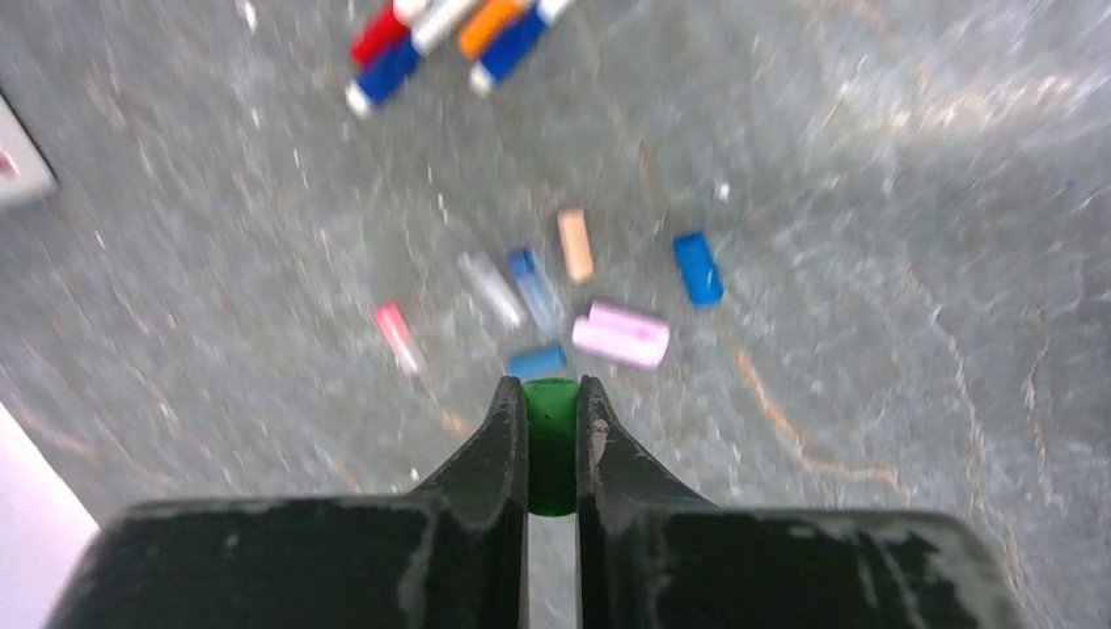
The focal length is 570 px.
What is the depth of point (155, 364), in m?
0.370
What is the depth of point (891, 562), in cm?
3.3
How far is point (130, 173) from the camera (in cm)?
30.6
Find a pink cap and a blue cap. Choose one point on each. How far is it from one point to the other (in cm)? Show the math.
Pink cap: at (615, 333), depth ≈ 26.9 cm
Blue cap: at (700, 274), depth ≈ 24.9 cm
Gap in the image plane ≈ 4.4 cm
Depth gap = 26.9 − 24.9 = 2.0 cm
Distance = √(gap in the image plane² + depth gap²) = √(4.4² + 2.0²) = 4.8 cm
